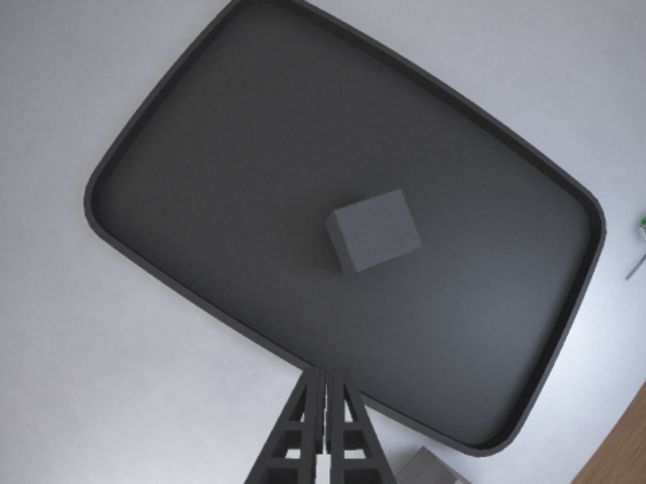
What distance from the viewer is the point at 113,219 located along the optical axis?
21.0 centimetres

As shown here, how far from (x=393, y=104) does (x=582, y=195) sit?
0.426ft

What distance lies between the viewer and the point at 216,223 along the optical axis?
0.215 m

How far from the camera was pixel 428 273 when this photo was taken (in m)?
0.223

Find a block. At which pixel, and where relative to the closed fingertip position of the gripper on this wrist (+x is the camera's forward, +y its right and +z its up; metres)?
(373, 231), offset (0.052, 0.021, 0.048)

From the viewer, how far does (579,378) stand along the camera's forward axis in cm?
22.7

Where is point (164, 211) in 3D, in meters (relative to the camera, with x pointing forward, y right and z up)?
(0.213, -0.082, 0.016)

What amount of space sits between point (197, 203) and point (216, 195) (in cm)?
1.1

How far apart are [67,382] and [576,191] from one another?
1.039ft

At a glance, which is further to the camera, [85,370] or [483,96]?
[483,96]

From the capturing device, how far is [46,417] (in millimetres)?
195

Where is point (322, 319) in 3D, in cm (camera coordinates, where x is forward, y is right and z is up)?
(21.4, -0.1, -3.9)

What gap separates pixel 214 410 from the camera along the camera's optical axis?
0.675 ft

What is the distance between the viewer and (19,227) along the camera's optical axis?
207 mm

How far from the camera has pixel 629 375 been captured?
0.757ft

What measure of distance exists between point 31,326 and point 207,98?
16.2 centimetres

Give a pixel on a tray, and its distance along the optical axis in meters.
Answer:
[323, 143], 0.226 meters

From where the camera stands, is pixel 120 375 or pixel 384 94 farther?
pixel 384 94
